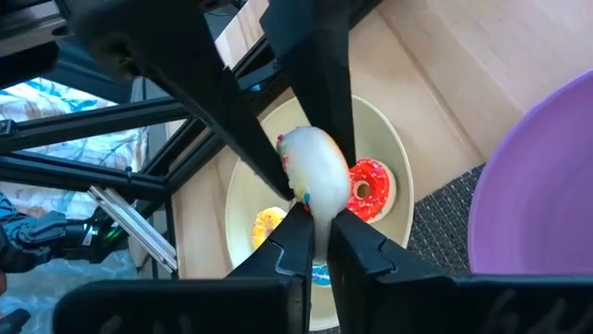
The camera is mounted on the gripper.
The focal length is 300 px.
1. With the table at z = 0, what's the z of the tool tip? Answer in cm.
13.0
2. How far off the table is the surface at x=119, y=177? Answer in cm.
7.9
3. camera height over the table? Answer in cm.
22.1
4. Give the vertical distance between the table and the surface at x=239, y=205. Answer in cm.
1.8
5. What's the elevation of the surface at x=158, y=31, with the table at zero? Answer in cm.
19.3
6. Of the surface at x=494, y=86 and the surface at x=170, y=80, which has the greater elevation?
surface at x=170, y=80
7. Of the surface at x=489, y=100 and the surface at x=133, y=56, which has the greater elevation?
surface at x=133, y=56
